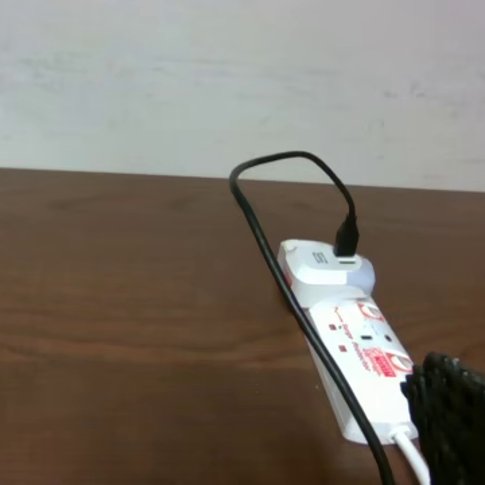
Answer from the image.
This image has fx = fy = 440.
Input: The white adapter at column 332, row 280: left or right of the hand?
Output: right
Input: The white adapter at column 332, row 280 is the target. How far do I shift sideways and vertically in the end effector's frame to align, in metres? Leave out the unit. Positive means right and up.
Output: [0.114, -0.101]
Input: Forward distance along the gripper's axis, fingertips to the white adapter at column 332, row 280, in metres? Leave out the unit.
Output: 0.230
